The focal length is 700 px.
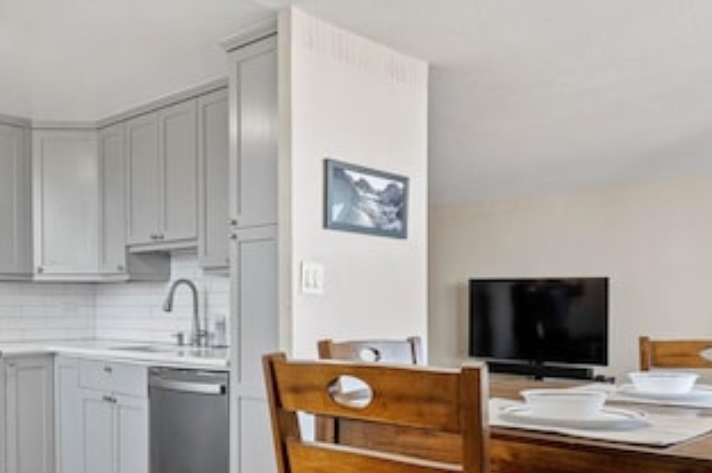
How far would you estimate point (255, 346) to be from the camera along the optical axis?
9.33 feet

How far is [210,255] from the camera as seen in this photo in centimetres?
350

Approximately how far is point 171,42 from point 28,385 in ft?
6.90

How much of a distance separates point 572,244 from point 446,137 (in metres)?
2.09

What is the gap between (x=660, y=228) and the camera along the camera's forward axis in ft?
19.4

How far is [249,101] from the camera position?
3038mm

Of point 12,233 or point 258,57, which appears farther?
point 12,233

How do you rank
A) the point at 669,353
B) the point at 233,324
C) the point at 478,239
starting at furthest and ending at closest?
the point at 478,239
the point at 233,324
the point at 669,353

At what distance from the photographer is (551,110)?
431cm

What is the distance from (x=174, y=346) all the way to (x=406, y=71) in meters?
2.07

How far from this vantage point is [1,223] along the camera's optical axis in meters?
4.12

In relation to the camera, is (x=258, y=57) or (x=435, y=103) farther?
(x=435, y=103)

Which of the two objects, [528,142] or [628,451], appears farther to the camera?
[528,142]

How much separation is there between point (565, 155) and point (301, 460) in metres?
4.55

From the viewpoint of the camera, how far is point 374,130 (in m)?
3.17

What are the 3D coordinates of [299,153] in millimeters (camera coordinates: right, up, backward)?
(-228, 318, -2781)

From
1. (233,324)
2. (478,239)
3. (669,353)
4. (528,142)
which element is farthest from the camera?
(478,239)

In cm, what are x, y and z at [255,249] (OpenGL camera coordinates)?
(-42, -6, -292)

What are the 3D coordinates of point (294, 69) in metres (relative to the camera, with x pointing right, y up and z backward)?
(-0.25, 0.65, -2.83)

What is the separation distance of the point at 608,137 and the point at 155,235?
302 centimetres

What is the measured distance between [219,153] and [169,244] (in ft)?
2.14

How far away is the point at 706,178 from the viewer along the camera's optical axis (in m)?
5.77

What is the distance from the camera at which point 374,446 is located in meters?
1.37
